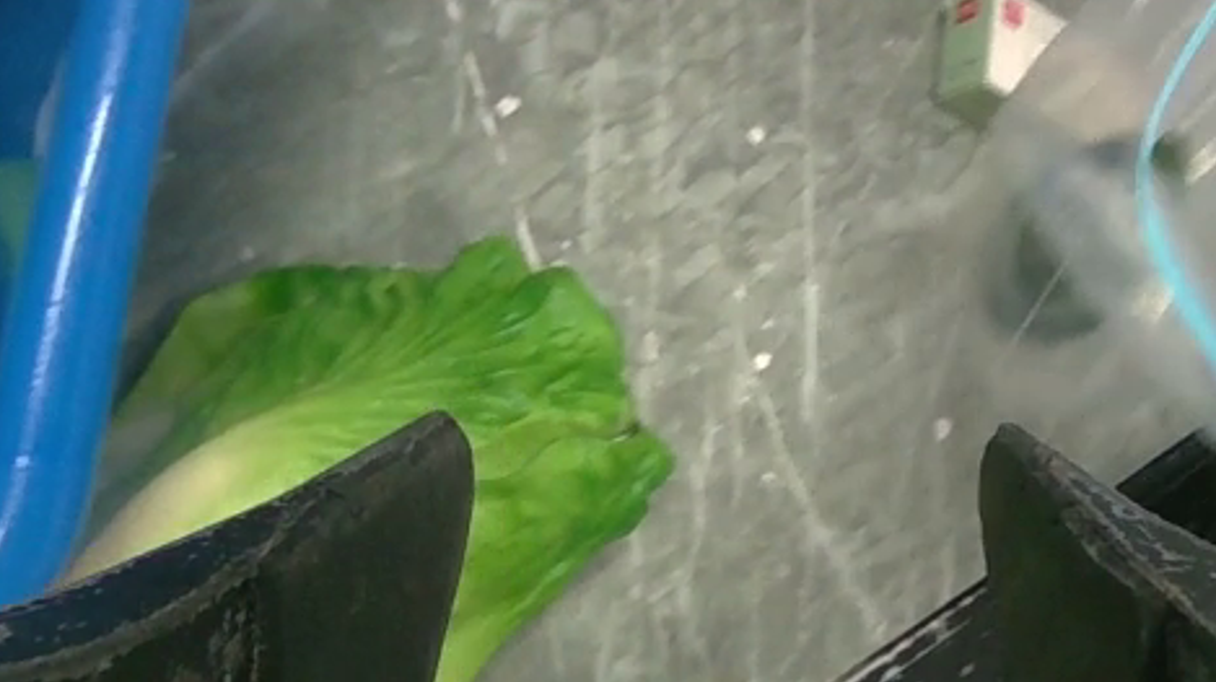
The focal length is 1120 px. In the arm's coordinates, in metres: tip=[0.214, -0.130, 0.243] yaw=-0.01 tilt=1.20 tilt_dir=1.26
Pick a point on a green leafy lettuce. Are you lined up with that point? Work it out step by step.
Green leafy lettuce: pixel (307, 356)
Going straight down, the gripper lands at: (269, 484)
Gap right in the picture ~ -0.006 m (measured in the arm's xy plane; from this camera angle, the point appears right of the landing spot)
Gap up in the picture ~ 0.032 m
Picture right, in the arm's axes = (cos(yaw), sin(yaw)) = (cos(-0.01), sin(-0.01)) = (1.000, -0.010)
Picture up, in the arm's axes = (-sin(yaw), cos(yaw)) = (0.010, 1.000)
Move = gap right * picture right + gap up * picture up = -0.006 * (1.000, -0.010) + 0.032 * (0.010, 1.000) = (-0.006, 0.032) m
New position = tip + move = (0.214, -0.130) + (-0.006, 0.032) = (0.208, -0.098) m
Length of the move = sqrt((-0.006)**2 + 0.032**2) = 0.033 m
Lined up (within 0.02 m)? 0.033 >= 0.02, so no
